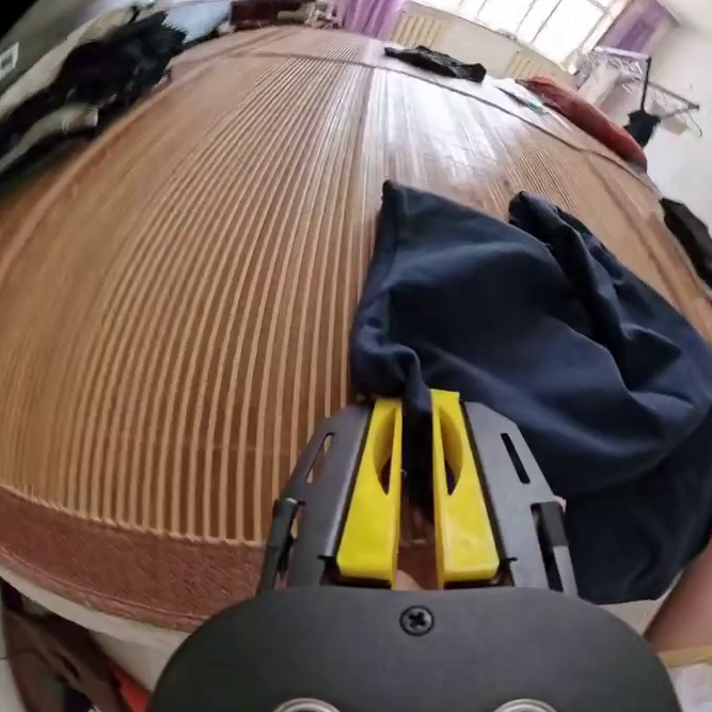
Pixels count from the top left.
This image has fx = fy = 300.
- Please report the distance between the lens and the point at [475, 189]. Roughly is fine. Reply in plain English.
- In this image, the depth of the point at [475, 189] is roughly 427 mm.
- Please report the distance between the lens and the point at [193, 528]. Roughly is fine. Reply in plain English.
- In this image, the depth of the point at [193, 528] is roughly 168 mm.
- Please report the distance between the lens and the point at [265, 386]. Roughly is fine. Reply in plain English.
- In this image, the depth of the point at [265, 386] is roughly 225 mm.
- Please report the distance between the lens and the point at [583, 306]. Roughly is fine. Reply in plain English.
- In this image, the depth of the point at [583, 306] is roughly 284 mm.
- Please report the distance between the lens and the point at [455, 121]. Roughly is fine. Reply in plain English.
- In this image, the depth of the point at [455, 121] is roughly 582 mm.
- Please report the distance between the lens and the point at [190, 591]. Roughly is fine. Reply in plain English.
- In this image, the depth of the point at [190, 591] is roughly 146 mm.
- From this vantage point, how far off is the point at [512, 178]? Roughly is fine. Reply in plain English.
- Measured from the camera, the point at [512, 178] is 488 mm away.
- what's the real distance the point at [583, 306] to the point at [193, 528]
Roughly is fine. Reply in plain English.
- The point at [583, 306] and the point at [193, 528] sit about 430 mm from each other.
